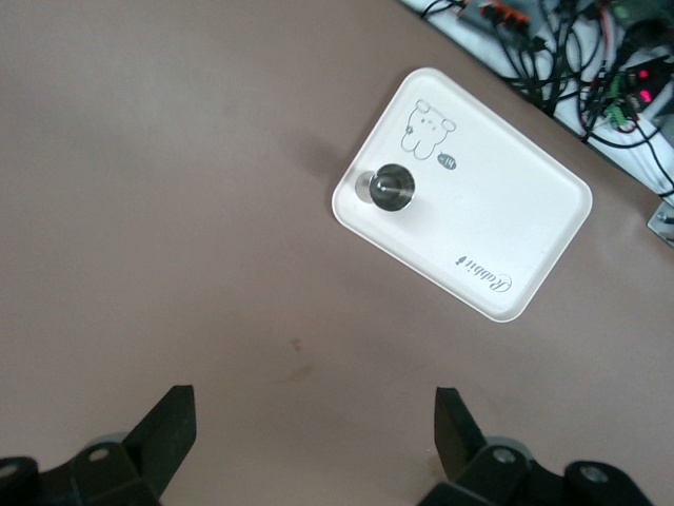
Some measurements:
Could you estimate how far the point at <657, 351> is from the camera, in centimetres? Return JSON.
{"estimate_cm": 60.9}
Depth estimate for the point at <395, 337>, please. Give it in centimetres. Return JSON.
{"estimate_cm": 55.8}
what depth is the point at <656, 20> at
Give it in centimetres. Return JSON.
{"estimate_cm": 49.9}
